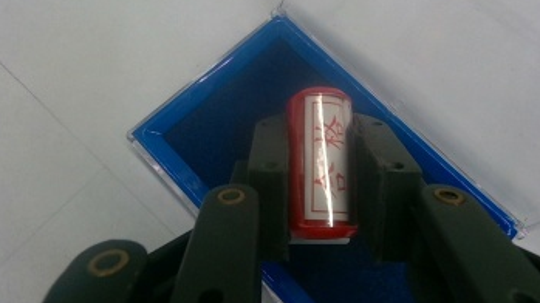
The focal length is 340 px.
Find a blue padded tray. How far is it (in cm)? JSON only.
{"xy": [192, 138], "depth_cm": 13.2}
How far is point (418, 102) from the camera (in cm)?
16.0
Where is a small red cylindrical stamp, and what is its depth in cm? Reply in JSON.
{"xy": [319, 113], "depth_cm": 9.6}
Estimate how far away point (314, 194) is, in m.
0.089
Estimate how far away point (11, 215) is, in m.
0.135
